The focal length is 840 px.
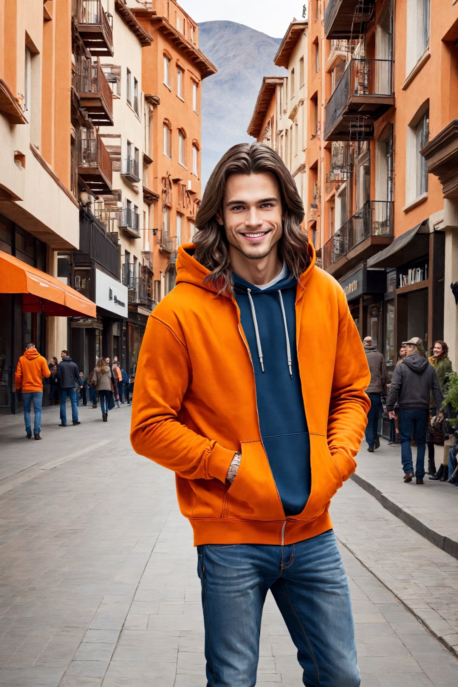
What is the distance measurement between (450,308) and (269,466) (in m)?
14.7

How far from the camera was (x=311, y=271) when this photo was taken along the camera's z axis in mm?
2594

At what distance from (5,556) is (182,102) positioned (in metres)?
55.1

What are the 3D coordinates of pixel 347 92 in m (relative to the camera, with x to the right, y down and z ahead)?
(3.26, -6.92, 23.30)

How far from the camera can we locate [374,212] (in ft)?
74.3

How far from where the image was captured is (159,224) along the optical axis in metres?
52.3

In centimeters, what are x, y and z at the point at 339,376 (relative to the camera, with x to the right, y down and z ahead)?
(34, 10, 263)

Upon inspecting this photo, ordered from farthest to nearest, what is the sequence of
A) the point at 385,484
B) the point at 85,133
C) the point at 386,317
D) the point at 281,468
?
1. the point at 85,133
2. the point at 386,317
3. the point at 385,484
4. the point at 281,468

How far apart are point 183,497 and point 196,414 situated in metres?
0.26

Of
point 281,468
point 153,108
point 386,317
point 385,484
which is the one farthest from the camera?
point 153,108

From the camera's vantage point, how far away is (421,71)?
1903 cm

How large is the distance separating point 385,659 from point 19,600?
8.06 feet

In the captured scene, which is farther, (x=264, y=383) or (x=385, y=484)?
(x=385, y=484)

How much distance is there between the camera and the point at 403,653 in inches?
175

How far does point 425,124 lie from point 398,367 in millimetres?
9792

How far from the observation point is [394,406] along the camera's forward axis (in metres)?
11.6

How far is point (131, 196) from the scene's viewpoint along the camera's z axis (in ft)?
147

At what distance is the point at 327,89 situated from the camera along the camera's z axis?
35656mm

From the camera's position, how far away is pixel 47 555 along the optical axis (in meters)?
6.82

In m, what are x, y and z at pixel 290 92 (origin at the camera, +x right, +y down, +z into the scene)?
(3.50, -14.26, 47.94)

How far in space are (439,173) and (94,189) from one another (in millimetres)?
20670

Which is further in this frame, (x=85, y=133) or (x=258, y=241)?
(x=85, y=133)

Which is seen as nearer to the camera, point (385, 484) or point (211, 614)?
point (211, 614)
